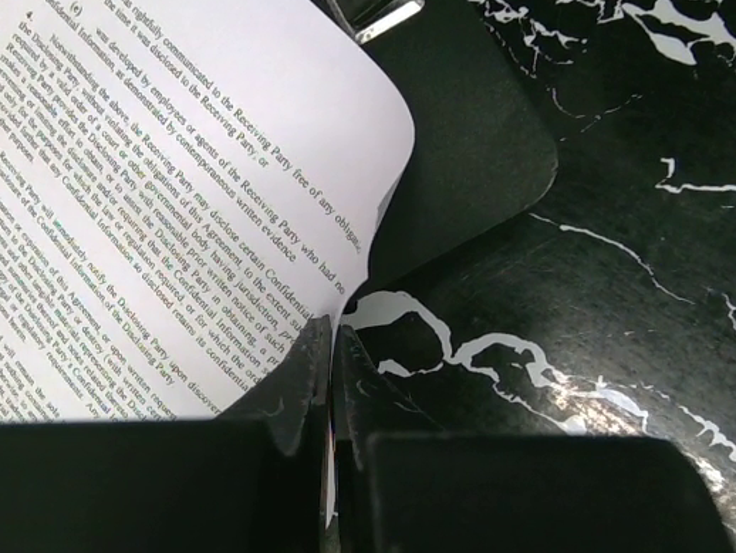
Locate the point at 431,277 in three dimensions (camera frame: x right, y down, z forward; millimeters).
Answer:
(21, 0, 186)

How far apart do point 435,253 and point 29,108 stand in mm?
146

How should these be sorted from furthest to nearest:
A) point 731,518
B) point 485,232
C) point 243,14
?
point 485,232 → point 243,14 → point 731,518

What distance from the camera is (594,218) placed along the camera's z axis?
0.586 feet

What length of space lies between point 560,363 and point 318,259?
8.1 cm

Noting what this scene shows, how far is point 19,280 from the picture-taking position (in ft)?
0.590

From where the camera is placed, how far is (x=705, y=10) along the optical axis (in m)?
0.182

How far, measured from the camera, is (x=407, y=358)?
0.184m

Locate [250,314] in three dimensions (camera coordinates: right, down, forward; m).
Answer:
(-0.035, 0.012, 0.166)

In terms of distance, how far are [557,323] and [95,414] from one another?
15.0cm

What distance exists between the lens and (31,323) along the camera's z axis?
0.178 meters

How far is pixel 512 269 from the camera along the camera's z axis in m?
0.182

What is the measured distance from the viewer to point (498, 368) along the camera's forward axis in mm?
177

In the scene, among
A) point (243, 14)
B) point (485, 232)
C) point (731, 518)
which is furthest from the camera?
point (485, 232)

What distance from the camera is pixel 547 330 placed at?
17.6 centimetres

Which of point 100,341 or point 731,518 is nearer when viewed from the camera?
point 731,518

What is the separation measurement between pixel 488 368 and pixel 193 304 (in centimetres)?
9.4

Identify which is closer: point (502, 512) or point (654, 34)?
point (502, 512)

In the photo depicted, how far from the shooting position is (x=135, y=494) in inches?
1.40

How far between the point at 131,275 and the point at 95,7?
0.296 feet

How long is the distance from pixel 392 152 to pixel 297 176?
2.9cm

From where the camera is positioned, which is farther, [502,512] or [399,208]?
[399,208]

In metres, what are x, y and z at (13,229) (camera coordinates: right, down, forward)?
(-0.120, -0.016, 0.181)
